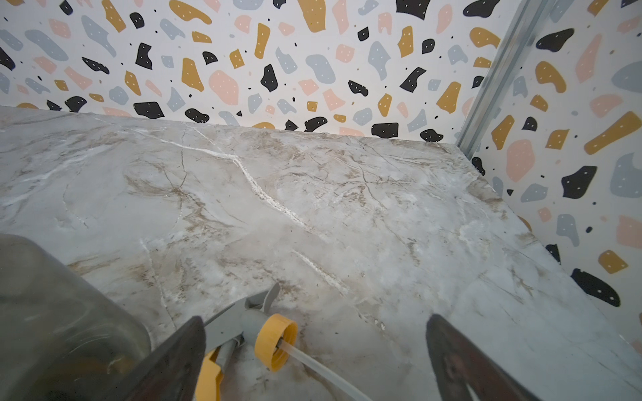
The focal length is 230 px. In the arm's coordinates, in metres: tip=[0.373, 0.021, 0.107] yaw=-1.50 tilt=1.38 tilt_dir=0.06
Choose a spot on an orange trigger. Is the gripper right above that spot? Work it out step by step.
Orange trigger: at (249, 321)
Spot straight below the gripper: (308, 397)
Error right in the image ≈ -0.045 m
Error up in the image ≈ 0.034 m
Image right, in the arm's axes = (cos(yaw), sin(yaw)) = (cos(-1.50), sin(-1.50)) = (0.071, -0.997)
Image up, in the arm's axes = (-sin(yaw), cos(yaw)) = (0.997, 0.071)
Move = error right × image right + error up × image up = -0.045 × (0.071, -0.997) + 0.034 × (0.997, 0.071) = (0.031, 0.047) m
Goal = tip + move = (0.373, 0.021) + (0.031, 0.047) = (0.404, 0.068) m
Distance to move = √(0.031² + 0.047²) = 0.056 m
Lined up (within 0.02 m)? 0.056 ≥ 0.02, so no
